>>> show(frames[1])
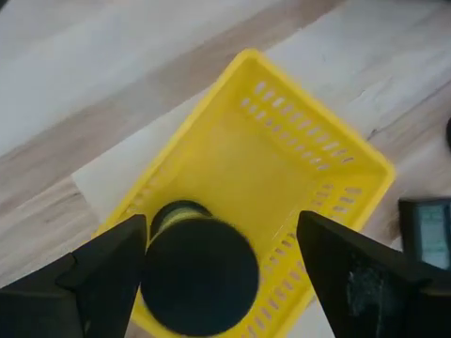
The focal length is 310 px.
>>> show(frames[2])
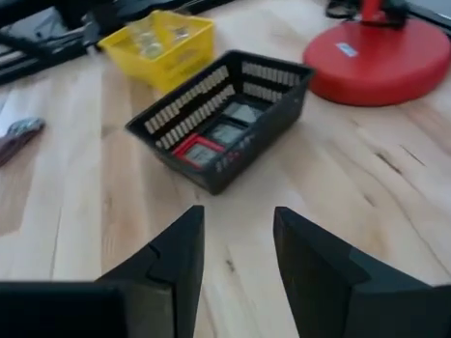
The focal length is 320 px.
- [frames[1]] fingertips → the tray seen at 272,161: 13cm
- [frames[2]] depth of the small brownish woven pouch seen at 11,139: 41cm
